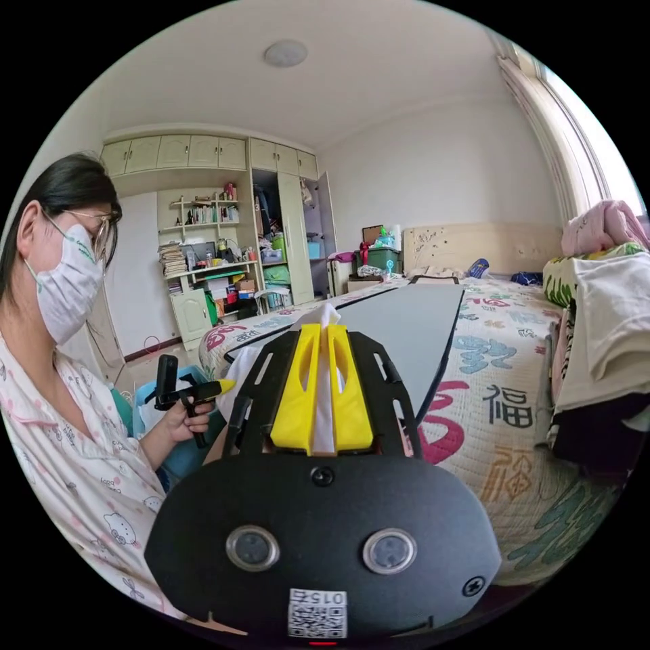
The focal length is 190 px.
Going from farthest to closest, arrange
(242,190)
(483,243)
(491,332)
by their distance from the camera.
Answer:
(242,190)
(483,243)
(491,332)

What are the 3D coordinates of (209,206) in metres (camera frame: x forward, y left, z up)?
(2.987, 2.340, 2.514)

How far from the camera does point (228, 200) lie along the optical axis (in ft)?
10.42

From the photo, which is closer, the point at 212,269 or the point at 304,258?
the point at 212,269

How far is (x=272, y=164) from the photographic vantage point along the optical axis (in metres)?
3.04

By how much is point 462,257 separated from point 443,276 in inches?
29.17

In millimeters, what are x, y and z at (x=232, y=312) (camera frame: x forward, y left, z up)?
(3520, 1821, 340)

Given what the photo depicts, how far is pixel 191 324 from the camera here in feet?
8.96

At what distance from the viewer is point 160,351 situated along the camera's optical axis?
2.78 meters

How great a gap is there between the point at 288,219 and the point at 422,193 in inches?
106.28

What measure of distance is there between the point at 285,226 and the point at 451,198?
3240mm

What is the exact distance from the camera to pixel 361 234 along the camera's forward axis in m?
3.71

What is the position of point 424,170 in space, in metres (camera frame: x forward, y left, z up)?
(2.411, -1.811, 2.858)

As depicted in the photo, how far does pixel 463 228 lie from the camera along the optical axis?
2.37m

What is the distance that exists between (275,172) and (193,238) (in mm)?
2171

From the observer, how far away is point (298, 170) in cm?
346.8

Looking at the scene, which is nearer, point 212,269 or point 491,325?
point 491,325

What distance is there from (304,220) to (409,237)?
7.586 feet

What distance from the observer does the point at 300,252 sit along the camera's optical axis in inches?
155.43

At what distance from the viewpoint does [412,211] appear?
2.88 meters

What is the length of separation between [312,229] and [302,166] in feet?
5.27

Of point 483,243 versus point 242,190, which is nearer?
point 483,243

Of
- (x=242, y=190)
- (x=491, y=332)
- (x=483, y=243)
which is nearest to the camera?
(x=491, y=332)
